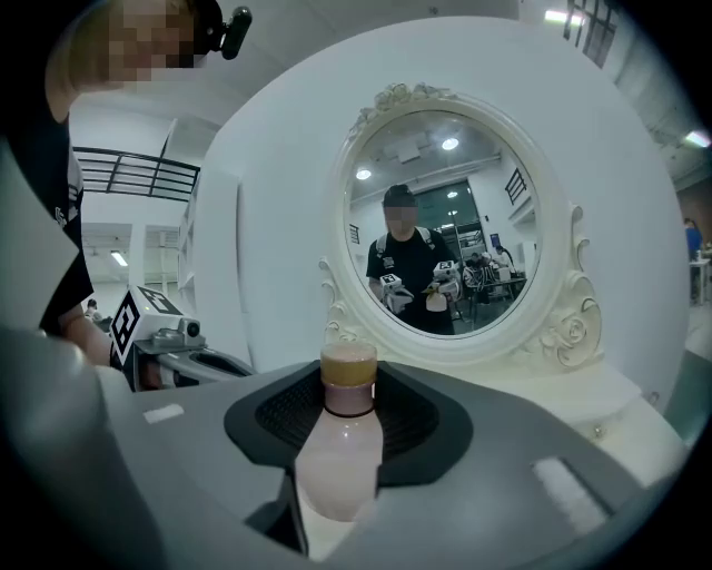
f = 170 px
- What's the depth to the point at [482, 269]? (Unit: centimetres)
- approximately 30.6 centimeters
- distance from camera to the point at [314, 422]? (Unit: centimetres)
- approximately 8.0 centimeters
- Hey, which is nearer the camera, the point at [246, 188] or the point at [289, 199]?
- the point at [289, 199]
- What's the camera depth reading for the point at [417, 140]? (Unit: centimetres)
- approximately 33.8 centimeters
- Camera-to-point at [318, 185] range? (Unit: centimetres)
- approximately 49.6 centimeters
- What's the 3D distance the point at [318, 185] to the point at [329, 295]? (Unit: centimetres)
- approximately 35.6 centimeters
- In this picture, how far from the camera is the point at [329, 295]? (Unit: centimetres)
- approximately 45.5 centimeters
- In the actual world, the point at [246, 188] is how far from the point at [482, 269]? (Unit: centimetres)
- approximately 117.4 centimeters
